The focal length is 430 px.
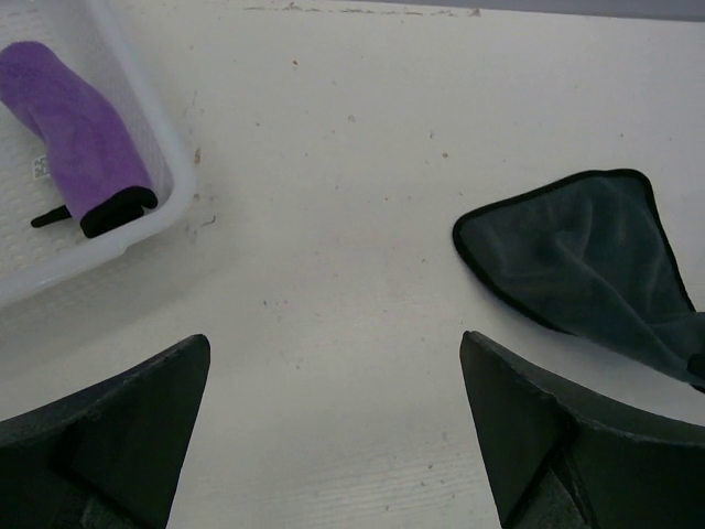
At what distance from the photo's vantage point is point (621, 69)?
0.565 m

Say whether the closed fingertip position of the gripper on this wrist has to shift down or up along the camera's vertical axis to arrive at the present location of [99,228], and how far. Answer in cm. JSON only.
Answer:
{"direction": "up", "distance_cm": 5.5}

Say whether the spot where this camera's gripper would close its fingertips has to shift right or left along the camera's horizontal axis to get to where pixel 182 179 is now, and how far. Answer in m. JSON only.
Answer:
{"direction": "left", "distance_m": 0.113}

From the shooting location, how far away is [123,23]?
42.8cm

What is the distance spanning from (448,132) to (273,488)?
0.392 metres

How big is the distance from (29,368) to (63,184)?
0.145 meters

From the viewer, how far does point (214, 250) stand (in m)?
0.385

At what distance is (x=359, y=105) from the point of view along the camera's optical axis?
46.1 centimetres

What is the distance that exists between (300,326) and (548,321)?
0.811 feet

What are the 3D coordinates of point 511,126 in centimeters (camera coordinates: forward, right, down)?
(49.8, 17.7, -16.5)

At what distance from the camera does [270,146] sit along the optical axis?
1.398 feet

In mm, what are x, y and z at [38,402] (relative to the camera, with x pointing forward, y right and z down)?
(325, -246, 103)

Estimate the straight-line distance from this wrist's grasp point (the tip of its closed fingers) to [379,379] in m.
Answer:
0.250

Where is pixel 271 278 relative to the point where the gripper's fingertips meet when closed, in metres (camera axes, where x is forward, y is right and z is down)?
(0.242, -0.072, -0.015)

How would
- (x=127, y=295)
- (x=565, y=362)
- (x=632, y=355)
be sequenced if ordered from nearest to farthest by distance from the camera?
1. (x=127, y=295)
2. (x=632, y=355)
3. (x=565, y=362)

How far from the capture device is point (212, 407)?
350 millimetres

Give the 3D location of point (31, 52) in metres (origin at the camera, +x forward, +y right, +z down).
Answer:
(0.321, -0.248, -0.163)

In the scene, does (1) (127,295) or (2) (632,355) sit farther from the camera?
(2) (632,355)

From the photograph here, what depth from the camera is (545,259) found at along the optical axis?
0.456 m

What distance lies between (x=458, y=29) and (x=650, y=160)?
289 millimetres

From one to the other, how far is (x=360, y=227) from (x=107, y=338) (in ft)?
0.789

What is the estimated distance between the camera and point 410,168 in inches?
17.84

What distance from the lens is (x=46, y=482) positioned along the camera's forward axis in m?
0.069

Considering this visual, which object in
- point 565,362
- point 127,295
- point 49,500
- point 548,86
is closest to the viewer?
point 49,500

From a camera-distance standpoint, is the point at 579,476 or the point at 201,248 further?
the point at 201,248

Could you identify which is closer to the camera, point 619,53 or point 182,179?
point 182,179

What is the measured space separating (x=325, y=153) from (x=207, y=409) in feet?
0.863
